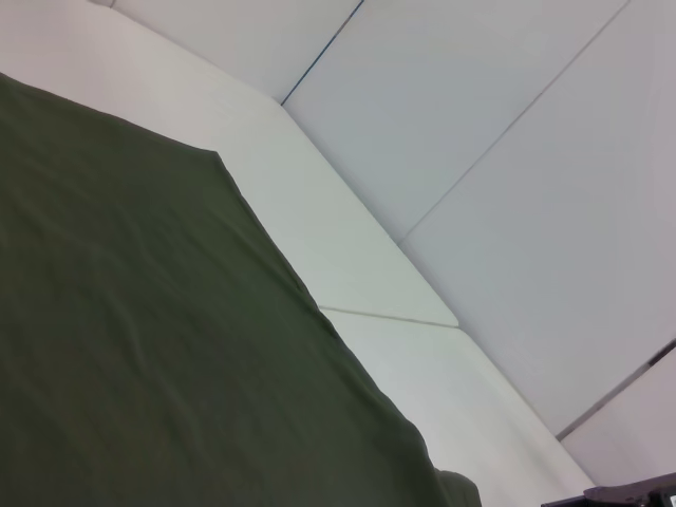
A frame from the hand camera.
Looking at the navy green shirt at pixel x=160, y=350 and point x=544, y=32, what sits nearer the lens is the navy green shirt at pixel x=160, y=350.
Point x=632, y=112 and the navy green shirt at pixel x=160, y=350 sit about 0.727 m from each other.
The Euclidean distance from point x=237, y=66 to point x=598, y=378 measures 0.753 m.
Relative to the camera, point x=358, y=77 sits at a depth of 1.141 m.
